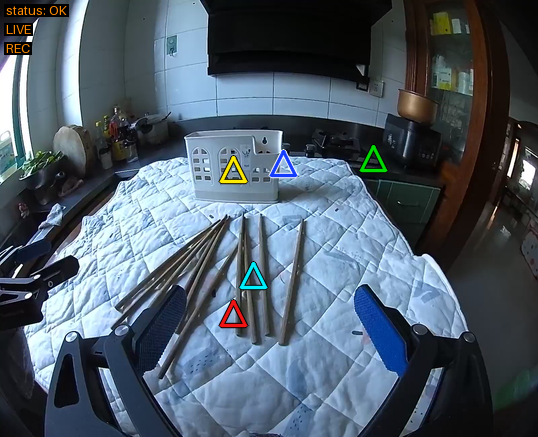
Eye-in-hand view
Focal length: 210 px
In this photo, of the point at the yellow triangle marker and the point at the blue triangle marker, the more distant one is the point at the blue triangle marker.
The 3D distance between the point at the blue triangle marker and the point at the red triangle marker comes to 52.6 centimetres.
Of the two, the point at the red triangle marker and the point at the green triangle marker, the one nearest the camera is the point at the red triangle marker.
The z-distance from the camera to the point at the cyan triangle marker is 28.1 centimetres.
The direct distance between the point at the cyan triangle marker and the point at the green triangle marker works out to 86.7 centimetres.
